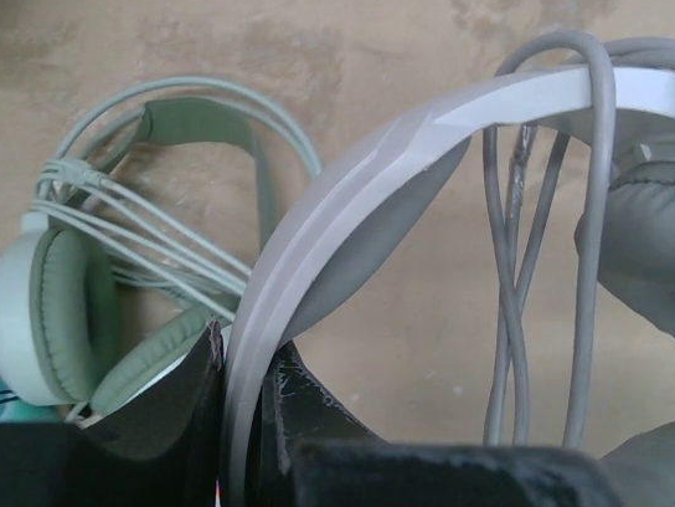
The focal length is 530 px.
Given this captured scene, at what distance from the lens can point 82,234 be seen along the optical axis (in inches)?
11.28

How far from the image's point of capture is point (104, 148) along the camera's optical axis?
1.133 ft

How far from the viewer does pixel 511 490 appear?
3.4cm

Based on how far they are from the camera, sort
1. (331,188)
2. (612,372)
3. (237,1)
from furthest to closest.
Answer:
(612,372) > (237,1) > (331,188)

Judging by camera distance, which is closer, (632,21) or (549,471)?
(549,471)

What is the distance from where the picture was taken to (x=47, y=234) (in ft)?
0.90

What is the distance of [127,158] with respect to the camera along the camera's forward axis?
35.3 centimetres

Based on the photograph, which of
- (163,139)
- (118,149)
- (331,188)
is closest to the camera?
(331,188)

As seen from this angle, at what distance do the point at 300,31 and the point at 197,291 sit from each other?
0.683 feet

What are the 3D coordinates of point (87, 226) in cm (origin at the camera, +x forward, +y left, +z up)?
(27.9, 13.7, 1.5)

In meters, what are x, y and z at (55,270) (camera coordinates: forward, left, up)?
(0.256, 0.143, -0.009)

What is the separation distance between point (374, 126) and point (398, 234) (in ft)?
0.91

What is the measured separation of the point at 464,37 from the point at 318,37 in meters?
0.11

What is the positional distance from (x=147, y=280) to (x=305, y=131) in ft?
0.49

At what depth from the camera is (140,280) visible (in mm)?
343

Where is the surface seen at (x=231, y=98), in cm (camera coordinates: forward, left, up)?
(36.6, 7.5, 10.8)

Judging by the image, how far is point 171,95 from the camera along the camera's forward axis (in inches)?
14.11

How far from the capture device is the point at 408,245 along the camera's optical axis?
0.38 meters

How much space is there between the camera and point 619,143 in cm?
13.5

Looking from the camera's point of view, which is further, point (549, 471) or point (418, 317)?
point (418, 317)

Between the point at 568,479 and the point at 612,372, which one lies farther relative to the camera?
the point at 612,372

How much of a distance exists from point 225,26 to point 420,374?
0.913ft

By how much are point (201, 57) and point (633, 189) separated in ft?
1.02
